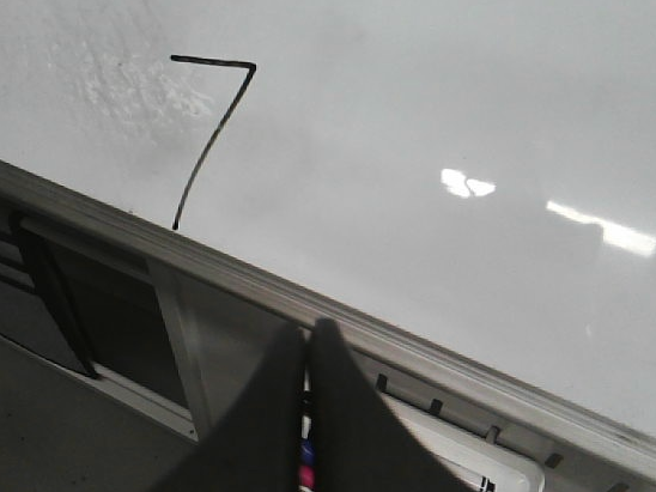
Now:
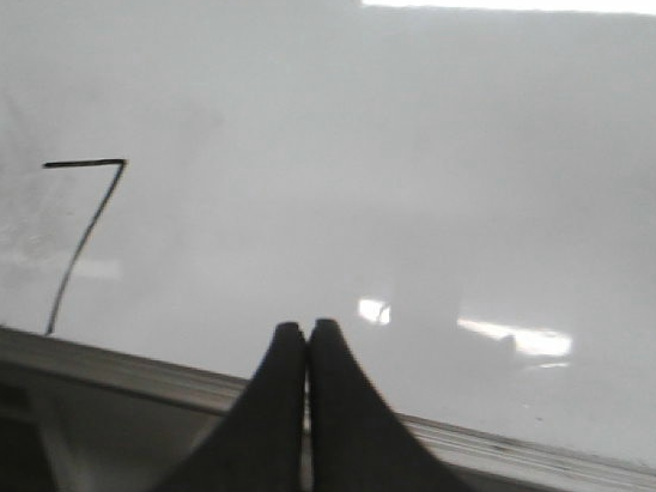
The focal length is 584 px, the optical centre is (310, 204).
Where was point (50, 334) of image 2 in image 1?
[177, 230]
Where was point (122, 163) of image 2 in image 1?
[252, 67]
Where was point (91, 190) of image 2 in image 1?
[219, 92]
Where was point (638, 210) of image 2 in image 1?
out of view
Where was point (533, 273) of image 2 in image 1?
out of view
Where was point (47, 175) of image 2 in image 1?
[174, 68]
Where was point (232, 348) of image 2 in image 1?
[353, 275]
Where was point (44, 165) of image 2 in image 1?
[171, 57]
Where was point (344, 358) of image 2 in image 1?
on the gripper
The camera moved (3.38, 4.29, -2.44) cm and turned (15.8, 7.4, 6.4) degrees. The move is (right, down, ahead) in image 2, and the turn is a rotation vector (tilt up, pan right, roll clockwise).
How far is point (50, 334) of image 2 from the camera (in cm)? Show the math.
Match in image 1: (177, 230)
Lens distortion: small
With the camera's turn undone = (177, 230) rotated by (-15.8, -7.4, -6.4) degrees = (98, 423)
Parallax in y = 423 - 334 = 89 px
Pixels from centre = 423 - 204 = 219 px
Depth = (focal length * move down - pixels from centre * move ahead) / parallax = (584 * 4.29 - 219 * (-2.44)) / 89 = (2505.36 - (-534.36)) / 89 = 3039.72 / 89 = 34.2 cm
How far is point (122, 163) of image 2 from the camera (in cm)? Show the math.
Match in image 1: (252, 67)
Lens distortion: small
With the camera's turn undone = (252, 67) rotated by (-15.8, -7.4, -6.4) degrees = (170, 241)
Parallax in y = 241 - 163 = 78 px
Pixels from centre = 241 - 204 = 37 px
Depth = (focal length * move down - pixels from centre * move ahead) / parallax = (584 * 4.29 - 37 * (-2.44)) / 78 = (2505.36 - (-90.28)) / 78 = 2595.64 / 78 = 33.3 cm
